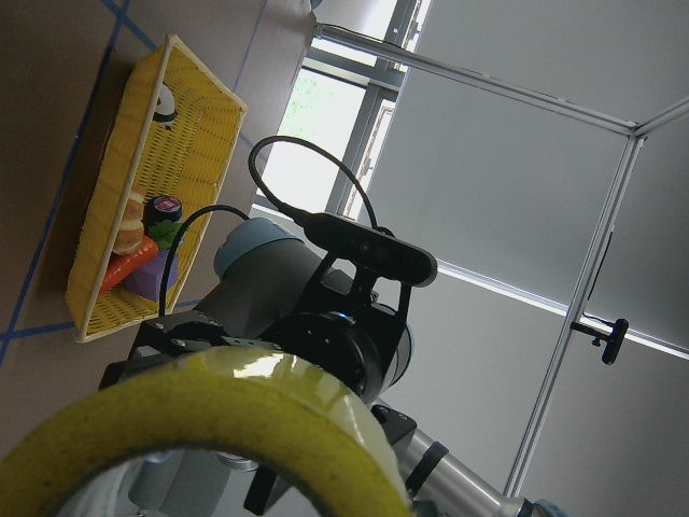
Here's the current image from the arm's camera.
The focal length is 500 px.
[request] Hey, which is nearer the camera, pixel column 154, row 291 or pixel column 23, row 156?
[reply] Pixel column 23, row 156, I think.
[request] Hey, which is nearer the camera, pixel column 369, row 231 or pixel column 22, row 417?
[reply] Pixel column 369, row 231, I think.
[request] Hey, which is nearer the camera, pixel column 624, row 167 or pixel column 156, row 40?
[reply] Pixel column 156, row 40, I think.
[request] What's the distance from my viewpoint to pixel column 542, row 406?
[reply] Approximately 1345 mm.
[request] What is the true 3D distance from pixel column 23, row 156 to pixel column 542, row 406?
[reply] Looks like 1298 mm.
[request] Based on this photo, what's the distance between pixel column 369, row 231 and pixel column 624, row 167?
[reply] Somewhere around 1283 mm.
